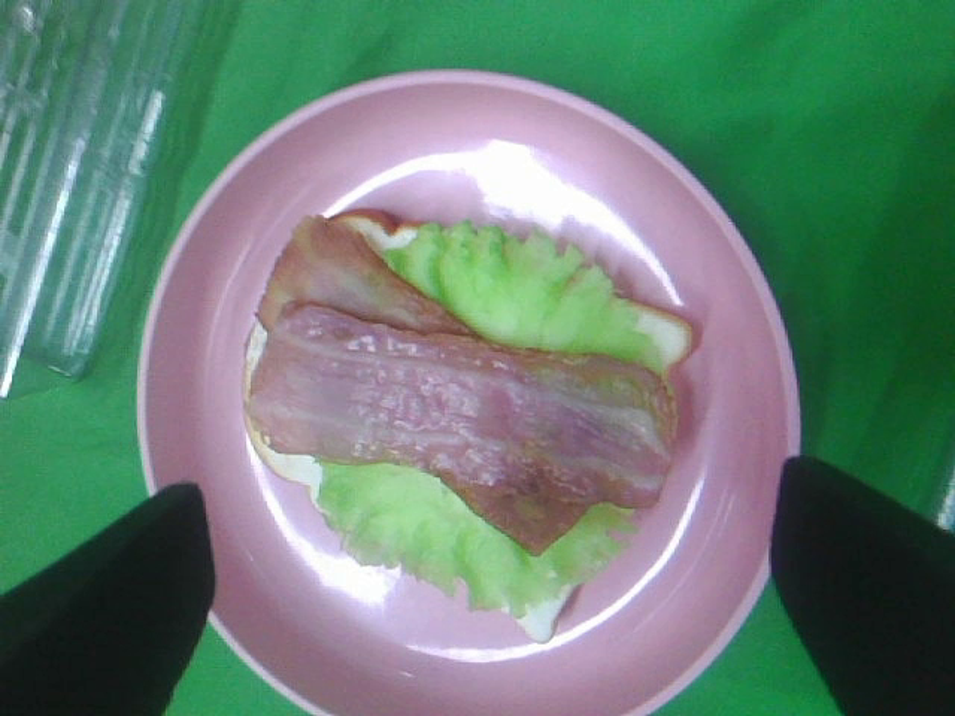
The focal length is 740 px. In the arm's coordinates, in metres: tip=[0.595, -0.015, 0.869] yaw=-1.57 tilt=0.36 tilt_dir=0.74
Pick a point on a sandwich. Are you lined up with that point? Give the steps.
Sandwich: pixel (463, 388)
Spot straight below the gripper: (554, 405)
Offset right in the image ≈ -0.027 m
Offset up in the image ≈ 0.003 m
Image right, in the arm's axes = (cos(yaw), sin(yaw)) = (cos(-1.57), sin(-1.57)) = (0.001, -1.000)
Image up, in the arm's axes = (-sin(yaw), cos(yaw)) = (1.000, 0.001)
Move = offset right × image right + offset up × image up = -0.027 × (0.001, -1.000) + 0.003 × (1.000, 0.001) = (0.003, 0.027) m
Goal = tip + move = (0.595, -0.015) + (0.003, 0.027) = (0.598, 0.012) m
Length of the move = √(0.003² + 0.027²) = 0.027 m
Lined up (within 0.02 m)? 0.027 ≥ 0.02, so no
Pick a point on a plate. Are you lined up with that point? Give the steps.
Plate: pixel (449, 145)
Spot straight below the gripper: (554, 405)
Offset right in the image ≈ -0.038 m
Offset up in the image ≈ 0.078 m
Image right, in the arm's axes = (cos(yaw), sin(yaw)) = (cos(-1.57), sin(-1.57)) = (0.001, -1.000)
Image up, in the arm's axes = (-sin(yaw), cos(yaw)) = (1.000, 0.001)
Move = offset right × image right + offset up × image up = -0.038 × (0.001, -1.000) + 0.078 × (1.000, 0.001) = (0.078, 0.038) m
Goal = tip + move = (0.595, -0.015) + (0.078, 0.038) = (0.673, 0.023) m
Length of the move = √(0.078² + 0.038²) = 0.087 m
Lined up (within 0.02 m)? 0.087 ≥ 0.02, so no
